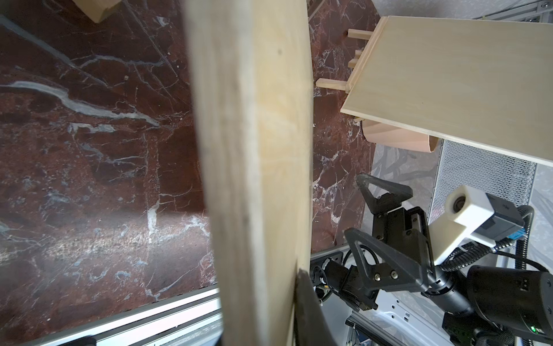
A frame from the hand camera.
In this photo, does pixel (x=173, y=211) lie less than 600 mm from the point the shot was taken from? (yes/no)
yes

Tell me the distance from the viewpoint to pixel (x=81, y=224). In millimetres, please. Leave out the unit.
211

how far pixel (x=410, y=56) from pixel (x=405, y=213)
In millimetres, please. Leave out the unit.
290

Distance of pixel (x=358, y=308) from the lens, in millimetres? Leave out the unit.
475

How far is pixel (x=358, y=308) away from pixel (x=81, y=224), in millimetres? Leave out the unit.
557

So how far is pixel (x=61, y=306) from pixel (x=173, y=211), in millimetres? Leave out the unit.
138

